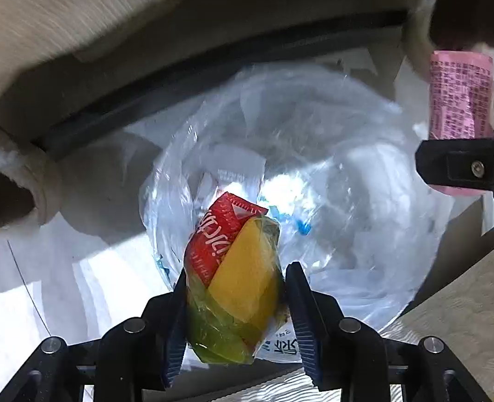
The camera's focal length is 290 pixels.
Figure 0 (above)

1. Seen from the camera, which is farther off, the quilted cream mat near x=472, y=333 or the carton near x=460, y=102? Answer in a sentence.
Of the quilted cream mat near x=472, y=333 and the carton near x=460, y=102, the more distant from the viewpoint is the quilted cream mat.
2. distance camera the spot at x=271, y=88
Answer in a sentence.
The spot at x=271, y=88 sits 8.1 inches from the camera.
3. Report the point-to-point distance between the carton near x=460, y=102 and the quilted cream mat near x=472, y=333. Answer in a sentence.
The distance from the carton near x=460, y=102 to the quilted cream mat near x=472, y=333 is 9.6 inches.
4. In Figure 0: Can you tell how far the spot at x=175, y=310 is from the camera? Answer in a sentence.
Judging by eye, the spot at x=175, y=310 is 3.3 inches from the camera.
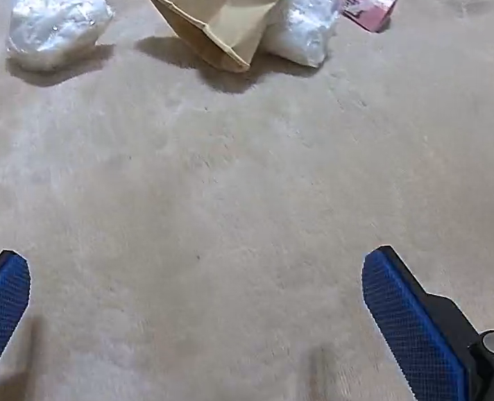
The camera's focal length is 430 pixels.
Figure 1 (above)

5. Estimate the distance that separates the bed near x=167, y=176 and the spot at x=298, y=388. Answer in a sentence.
The 3D distance between the bed near x=167, y=176 and the spot at x=298, y=388 comes to 3.9 inches.
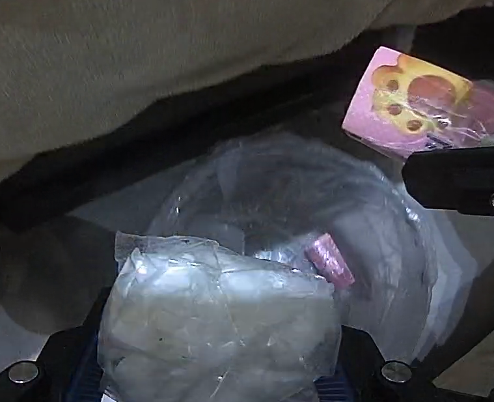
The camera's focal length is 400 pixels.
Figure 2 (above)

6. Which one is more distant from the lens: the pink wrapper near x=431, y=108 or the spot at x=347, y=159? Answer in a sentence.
Of the pink wrapper near x=431, y=108 and the spot at x=347, y=159, the camera is farther from the spot at x=347, y=159.
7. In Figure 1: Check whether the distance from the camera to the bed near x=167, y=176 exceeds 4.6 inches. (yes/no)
yes
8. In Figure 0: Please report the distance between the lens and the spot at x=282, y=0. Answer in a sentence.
From where the picture was taken, the spot at x=282, y=0 is about 9.3 inches away.
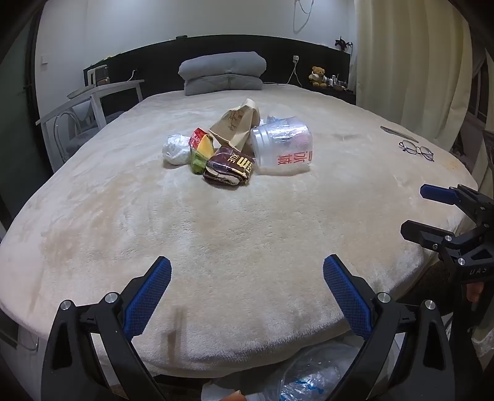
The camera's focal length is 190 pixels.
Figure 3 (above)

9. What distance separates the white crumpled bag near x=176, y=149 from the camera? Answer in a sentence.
The depth of the white crumpled bag near x=176, y=149 is 10.4 inches.
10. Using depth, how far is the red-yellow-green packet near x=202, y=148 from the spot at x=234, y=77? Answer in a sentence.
Going straight from the red-yellow-green packet near x=202, y=148 to the spot at x=234, y=77 covers 52.6 inches.
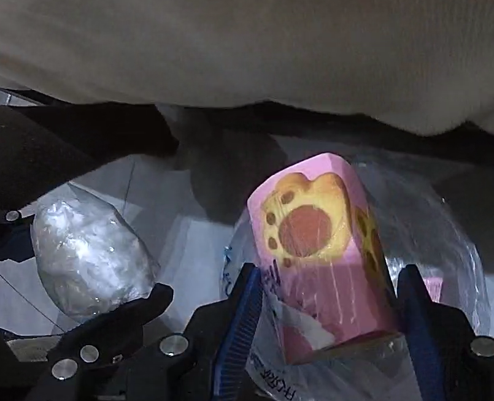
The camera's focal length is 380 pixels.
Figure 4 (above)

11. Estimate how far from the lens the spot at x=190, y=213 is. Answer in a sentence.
Looking through the camera, the spot at x=190, y=213 is about 23.4 inches away.
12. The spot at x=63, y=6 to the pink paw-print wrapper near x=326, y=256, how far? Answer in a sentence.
As the crow flies, the spot at x=63, y=6 to the pink paw-print wrapper near x=326, y=256 is 5.2 inches.
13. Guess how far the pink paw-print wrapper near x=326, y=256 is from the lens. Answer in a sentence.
The camera is separated from the pink paw-print wrapper near x=326, y=256 by 4.0 inches.
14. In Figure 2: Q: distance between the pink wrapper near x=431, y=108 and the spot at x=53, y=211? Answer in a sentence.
A string stretched from the pink wrapper near x=431, y=108 to the spot at x=53, y=211 would measure 13.9 inches.
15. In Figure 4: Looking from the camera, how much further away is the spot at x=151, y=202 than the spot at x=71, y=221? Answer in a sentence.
The depth of the spot at x=151, y=202 exceeds that of the spot at x=71, y=221 by 19.9 inches.
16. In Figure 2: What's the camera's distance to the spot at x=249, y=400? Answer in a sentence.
Seen from the camera, the spot at x=249, y=400 lies at a depth of 3.2 inches.
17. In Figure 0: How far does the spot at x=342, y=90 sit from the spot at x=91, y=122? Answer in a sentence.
The direct distance between the spot at x=91, y=122 and the spot at x=342, y=90 works out to 9.2 inches.
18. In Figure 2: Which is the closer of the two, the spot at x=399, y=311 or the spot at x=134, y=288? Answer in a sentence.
Between the spot at x=399, y=311 and the spot at x=134, y=288, the one closer to the camera is the spot at x=134, y=288.
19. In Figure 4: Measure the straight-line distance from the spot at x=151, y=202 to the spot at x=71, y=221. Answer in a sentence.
A string stretched from the spot at x=151, y=202 to the spot at x=71, y=221 would measure 20.3 inches.
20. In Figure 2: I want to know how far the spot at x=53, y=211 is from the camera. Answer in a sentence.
Relative to the camera, the spot at x=53, y=211 sits at a depth of 14.3 inches.
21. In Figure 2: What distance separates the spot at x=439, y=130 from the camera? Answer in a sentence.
The spot at x=439, y=130 has a depth from the camera of 4.6 inches.
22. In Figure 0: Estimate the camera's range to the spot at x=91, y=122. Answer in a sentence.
Looking through the camera, the spot at x=91, y=122 is about 9.8 inches away.
